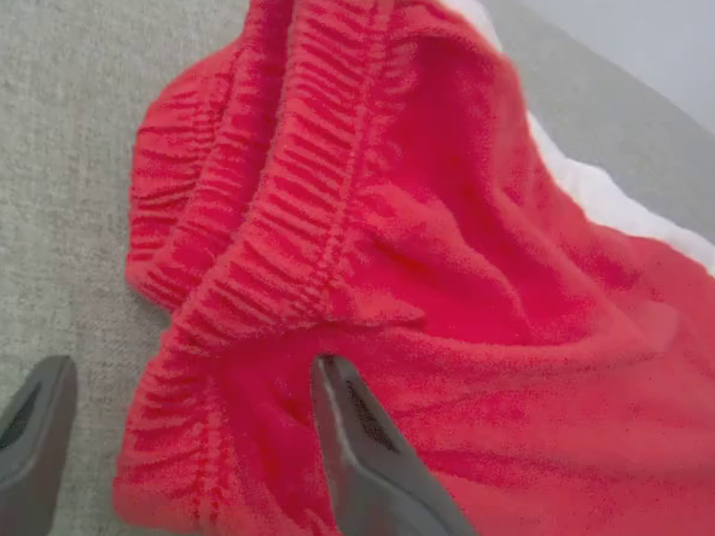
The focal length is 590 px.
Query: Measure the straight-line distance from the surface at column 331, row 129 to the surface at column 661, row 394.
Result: approximately 14.8 cm
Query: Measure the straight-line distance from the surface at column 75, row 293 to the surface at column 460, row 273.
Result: approximately 7.4 cm
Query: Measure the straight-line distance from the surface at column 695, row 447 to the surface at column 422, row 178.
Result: approximately 13.7 cm
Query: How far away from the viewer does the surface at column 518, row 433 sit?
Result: approximately 15.1 cm
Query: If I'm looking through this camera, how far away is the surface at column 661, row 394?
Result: approximately 19.6 cm
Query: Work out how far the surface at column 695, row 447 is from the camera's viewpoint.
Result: approximately 19.3 cm
